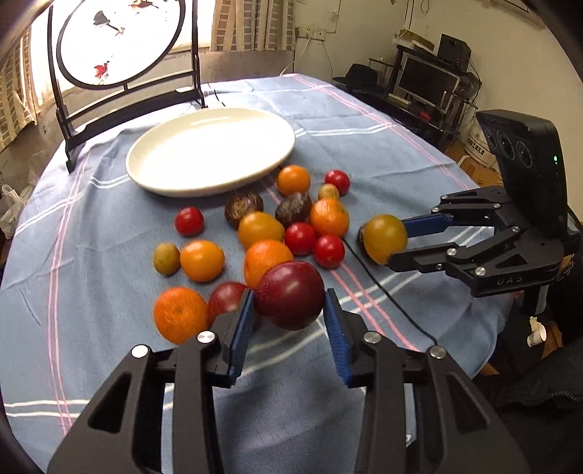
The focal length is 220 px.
how far away is the white plate @ x=204, y=187 from the camera in this shot
Answer:
About 21 centimetres
Any idea how far the spot at pixel x=277, y=124 is from the white plate @ x=204, y=187?
Answer:
About 20 centimetres
Which one is farther, camera-wise: the dark red plum @ x=291, y=284 or the black chair @ x=359, y=78?
Answer:
The black chair
What's the distance to the orange @ x=180, y=315 from the camera position?
Answer:
About 14 centimetres
From the camera's point of view, is the spot at pixel x=250, y=105 more than 80 centimetres away? Answer yes or no.
Answer:
No
Between the spot at pixel x=344, y=280 and the spot at pixel x=277, y=124, what's closest to the camera?
Answer:
The spot at pixel x=344, y=280
Is the gap between the camera and the spot at pixel x=254, y=205 smaller than 10 centimetres? Answer yes or no.
Answer:
No
